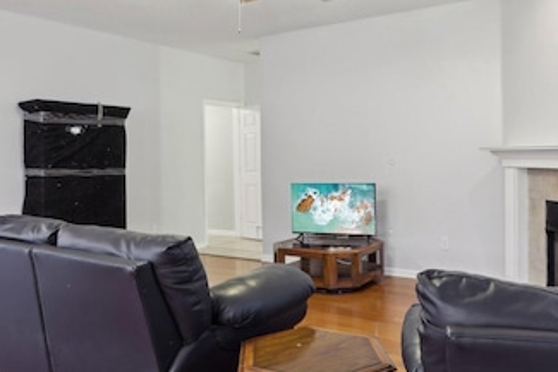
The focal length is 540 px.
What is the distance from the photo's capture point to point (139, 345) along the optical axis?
215 centimetres

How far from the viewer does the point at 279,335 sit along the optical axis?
2243 millimetres

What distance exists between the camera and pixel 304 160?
607 cm

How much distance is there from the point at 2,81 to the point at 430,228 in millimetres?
4263

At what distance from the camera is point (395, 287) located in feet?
16.5

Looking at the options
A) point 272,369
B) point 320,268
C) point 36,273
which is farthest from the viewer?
point 320,268

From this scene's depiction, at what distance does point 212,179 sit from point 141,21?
133 inches

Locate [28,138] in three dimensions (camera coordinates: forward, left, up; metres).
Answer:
(5.24, 2.35, 0.47)

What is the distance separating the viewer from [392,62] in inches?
211

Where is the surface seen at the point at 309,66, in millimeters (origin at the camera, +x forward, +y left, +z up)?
(5932, -350, 1342)

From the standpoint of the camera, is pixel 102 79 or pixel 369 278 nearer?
pixel 369 278

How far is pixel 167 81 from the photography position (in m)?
6.76

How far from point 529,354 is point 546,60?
3.50 metres

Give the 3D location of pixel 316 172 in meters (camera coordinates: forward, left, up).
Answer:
(6.00, -0.43, 0.16)

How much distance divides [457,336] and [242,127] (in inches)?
274

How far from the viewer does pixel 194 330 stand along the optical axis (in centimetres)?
221

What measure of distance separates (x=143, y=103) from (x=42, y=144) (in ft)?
5.02

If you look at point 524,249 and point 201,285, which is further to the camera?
point 524,249

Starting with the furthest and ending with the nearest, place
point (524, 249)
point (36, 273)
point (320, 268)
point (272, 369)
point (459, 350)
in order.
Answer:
1. point (320, 268)
2. point (524, 249)
3. point (36, 273)
4. point (272, 369)
5. point (459, 350)

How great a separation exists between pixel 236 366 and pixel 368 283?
9.38 ft

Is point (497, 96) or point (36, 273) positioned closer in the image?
point (36, 273)

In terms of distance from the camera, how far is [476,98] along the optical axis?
4858mm

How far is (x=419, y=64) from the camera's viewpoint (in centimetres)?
519
